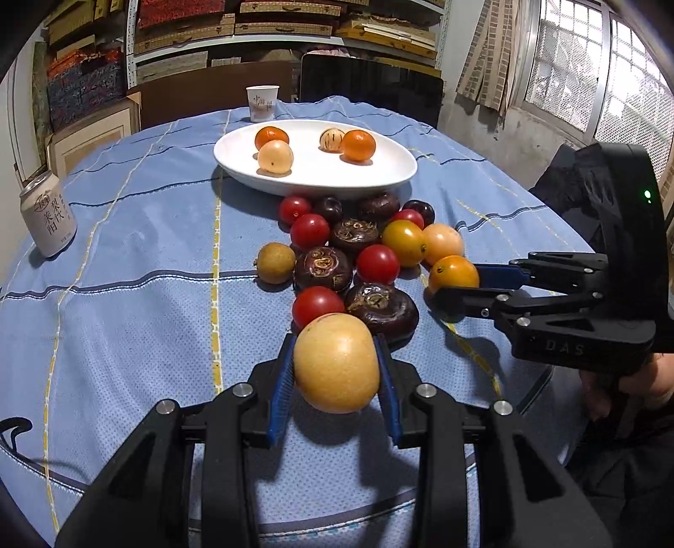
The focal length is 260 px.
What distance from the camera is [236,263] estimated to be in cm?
18.9

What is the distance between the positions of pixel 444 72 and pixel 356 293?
1.986 meters

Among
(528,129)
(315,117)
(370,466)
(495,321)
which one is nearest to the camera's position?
(370,466)

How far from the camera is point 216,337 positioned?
0.471 ft

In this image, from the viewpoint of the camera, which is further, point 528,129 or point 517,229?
point 528,129

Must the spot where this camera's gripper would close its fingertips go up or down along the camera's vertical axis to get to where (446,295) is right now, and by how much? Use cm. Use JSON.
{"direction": "up", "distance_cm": 2.3}

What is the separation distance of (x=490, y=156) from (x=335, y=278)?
1.690m

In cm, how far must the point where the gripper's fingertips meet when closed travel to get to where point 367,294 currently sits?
4.3

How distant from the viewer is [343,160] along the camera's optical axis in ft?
1.077

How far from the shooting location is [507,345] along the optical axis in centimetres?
15.3

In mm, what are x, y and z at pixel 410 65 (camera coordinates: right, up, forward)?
(489, 1345, 1173)

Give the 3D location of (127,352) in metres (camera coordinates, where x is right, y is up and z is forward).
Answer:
(-0.132, -0.048, 0.123)

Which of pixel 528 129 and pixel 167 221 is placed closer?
pixel 167 221

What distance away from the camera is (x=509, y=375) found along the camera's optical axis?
13.6 centimetres

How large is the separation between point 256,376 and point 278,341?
0.196 ft

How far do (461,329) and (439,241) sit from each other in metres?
0.073

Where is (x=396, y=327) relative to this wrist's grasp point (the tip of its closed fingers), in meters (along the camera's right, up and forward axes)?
(0.036, 0.007, 0.012)

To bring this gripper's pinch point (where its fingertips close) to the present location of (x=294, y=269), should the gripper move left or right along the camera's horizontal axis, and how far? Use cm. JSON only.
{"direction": "left", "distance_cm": 2.6}

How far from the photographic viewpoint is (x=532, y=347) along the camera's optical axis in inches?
3.47

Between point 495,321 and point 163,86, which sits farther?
point 163,86

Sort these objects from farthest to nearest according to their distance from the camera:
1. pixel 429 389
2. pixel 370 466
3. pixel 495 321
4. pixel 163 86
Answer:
1. pixel 163 86
2. pixel 495 321
3. pixel 370 466
4. pixel 429 389

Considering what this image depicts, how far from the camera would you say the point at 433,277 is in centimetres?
17.1

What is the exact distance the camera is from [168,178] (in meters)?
0.277

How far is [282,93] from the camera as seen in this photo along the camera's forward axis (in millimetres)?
1119

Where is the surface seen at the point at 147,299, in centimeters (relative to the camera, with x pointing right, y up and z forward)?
(-13.5, -1.5, 15.3)

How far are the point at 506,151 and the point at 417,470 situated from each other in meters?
1.702

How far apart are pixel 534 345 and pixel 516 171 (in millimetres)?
1607
